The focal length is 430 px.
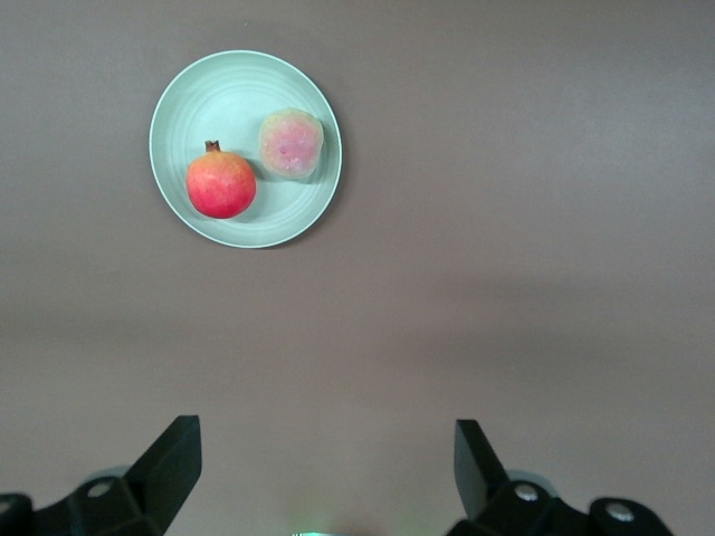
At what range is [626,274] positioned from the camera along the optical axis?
22.36 inches

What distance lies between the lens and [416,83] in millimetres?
518

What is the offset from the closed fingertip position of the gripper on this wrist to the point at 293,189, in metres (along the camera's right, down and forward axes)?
(-0.073, -0.160, 0.374)

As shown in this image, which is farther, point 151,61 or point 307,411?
point 307,411

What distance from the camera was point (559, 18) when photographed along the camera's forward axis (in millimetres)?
503

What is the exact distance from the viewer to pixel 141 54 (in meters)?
0.51

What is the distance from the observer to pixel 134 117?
1.721 ft

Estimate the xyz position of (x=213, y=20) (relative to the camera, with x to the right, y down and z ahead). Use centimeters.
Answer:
(-17.2, -29.3, 50.4)

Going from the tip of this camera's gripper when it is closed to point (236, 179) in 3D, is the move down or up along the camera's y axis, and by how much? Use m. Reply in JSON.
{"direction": "up", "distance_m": 0.156}

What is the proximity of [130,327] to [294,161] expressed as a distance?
0.33 metres

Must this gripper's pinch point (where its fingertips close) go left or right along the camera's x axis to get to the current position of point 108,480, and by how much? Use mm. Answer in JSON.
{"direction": "left", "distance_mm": 54}

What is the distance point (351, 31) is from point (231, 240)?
11.38 inches

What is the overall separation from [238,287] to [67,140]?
10.85 inches

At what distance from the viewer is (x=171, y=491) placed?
12.7 centimetres

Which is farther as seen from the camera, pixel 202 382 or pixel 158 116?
pixel 202 382

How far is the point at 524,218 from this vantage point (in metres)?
0.55

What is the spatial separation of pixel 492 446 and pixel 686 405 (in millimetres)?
279

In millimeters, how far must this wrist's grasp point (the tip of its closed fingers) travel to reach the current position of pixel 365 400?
457

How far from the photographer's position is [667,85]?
519mm

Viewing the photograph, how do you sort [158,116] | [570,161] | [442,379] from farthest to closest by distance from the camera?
[442,379]
[570,161]
[158,116]

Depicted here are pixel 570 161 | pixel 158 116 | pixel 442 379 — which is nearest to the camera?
pixel 158 116

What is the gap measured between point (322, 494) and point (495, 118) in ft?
1.88

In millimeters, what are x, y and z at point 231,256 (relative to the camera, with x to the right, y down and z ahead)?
(-167, -17, 561)

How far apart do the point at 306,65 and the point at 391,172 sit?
0.16m

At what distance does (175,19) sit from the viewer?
503mm

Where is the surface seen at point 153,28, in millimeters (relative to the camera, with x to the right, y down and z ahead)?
(-243, -284, 504)

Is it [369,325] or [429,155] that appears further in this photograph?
[369,325]
